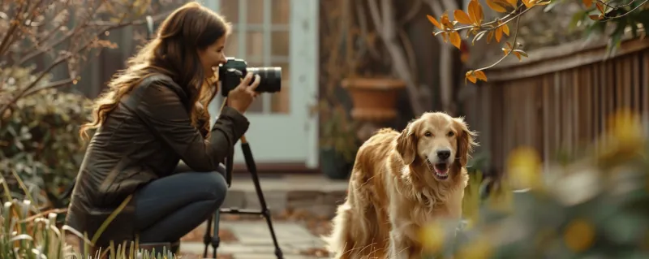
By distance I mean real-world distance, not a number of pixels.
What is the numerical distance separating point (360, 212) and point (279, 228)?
97.6 inches

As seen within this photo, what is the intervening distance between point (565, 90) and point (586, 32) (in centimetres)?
205

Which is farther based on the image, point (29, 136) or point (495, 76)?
point (495, 76)

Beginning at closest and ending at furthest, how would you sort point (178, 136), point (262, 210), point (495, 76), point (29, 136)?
point (178, 136) → point (262, 210) → point (29, 136) → point (495, 76)

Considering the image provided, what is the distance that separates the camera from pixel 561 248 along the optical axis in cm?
112

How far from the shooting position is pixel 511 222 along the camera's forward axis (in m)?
1.16

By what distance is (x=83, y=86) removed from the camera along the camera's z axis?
28.8 feet

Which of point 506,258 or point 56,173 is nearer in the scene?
point 506,258

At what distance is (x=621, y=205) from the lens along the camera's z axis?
108 cm

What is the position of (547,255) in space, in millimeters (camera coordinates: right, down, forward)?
(247, 140, 1127)

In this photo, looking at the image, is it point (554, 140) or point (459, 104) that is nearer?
point (554, 140)

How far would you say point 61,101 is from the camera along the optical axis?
6.55 m

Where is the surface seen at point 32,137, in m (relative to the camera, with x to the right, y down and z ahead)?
(-1.87, 0.05, 6.52)

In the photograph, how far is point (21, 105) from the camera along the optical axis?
6.34 metres

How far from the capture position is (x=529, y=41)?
8039 millimetres

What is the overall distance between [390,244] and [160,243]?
911 mm

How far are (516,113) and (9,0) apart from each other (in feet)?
13.9

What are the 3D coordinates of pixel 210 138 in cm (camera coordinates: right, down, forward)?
(-46, 4, 408)

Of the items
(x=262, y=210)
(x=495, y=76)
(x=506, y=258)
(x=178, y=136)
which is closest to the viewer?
(x=506, y=258)

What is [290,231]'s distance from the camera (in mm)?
6609

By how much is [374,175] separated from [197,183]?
746 mm

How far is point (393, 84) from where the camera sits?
8.71 meters

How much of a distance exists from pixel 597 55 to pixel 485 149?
238 cm
